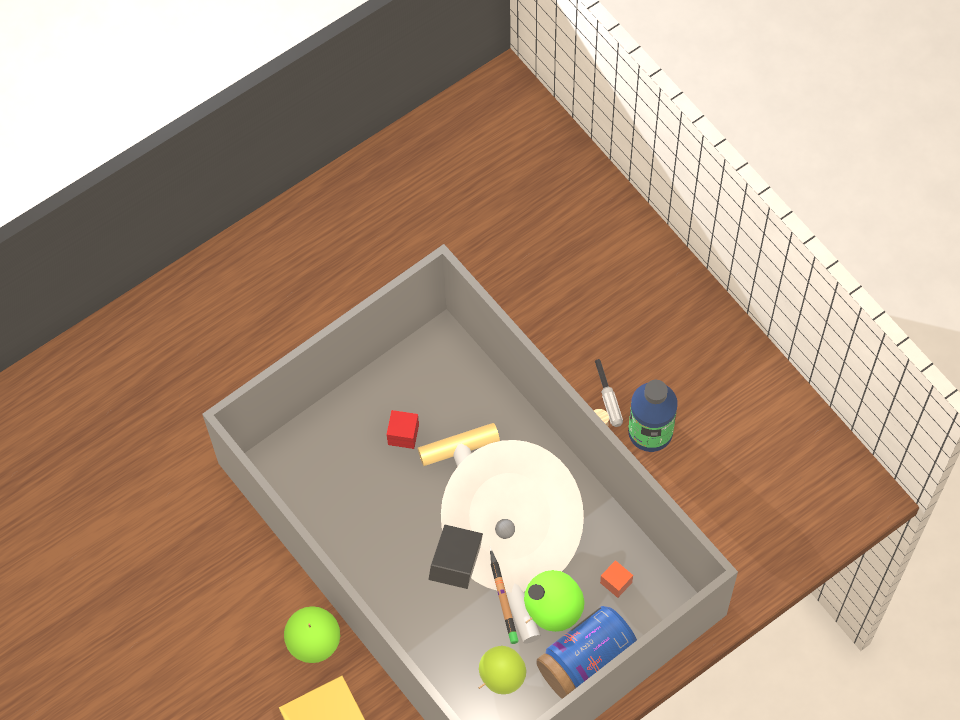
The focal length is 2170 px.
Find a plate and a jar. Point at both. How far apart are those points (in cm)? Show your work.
Plate: at (521, 499), depth: about 289.8 cm
Jar: at (585, 650), depth: about 278.1 cm
Difference across the image: about 20.2 cm
Depth difference = 289.8 - 278.1 = 11.7 cm
Total distance = sqrt(difference across the image^2 + depth difference^2) = sqrt(20.2^2 + 11.7^2) = 23.3 cm
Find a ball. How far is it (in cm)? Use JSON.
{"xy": [505, 528], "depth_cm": 285.9}
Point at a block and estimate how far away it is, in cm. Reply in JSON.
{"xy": [616, 579], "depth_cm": 286.9}
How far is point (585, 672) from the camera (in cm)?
277.8
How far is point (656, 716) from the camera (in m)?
3.45
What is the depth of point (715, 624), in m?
2.87
